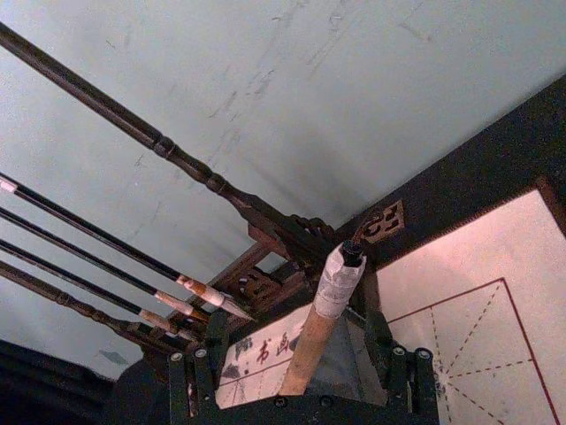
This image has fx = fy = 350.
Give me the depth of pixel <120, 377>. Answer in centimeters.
85.6 cm
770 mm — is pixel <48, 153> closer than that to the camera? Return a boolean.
true
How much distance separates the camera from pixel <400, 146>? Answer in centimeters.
32.8 cm
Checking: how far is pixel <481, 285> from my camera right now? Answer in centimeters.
21.8 cm
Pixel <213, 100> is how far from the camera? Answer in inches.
12.7 in
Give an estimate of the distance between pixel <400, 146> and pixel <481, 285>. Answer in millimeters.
155 mm
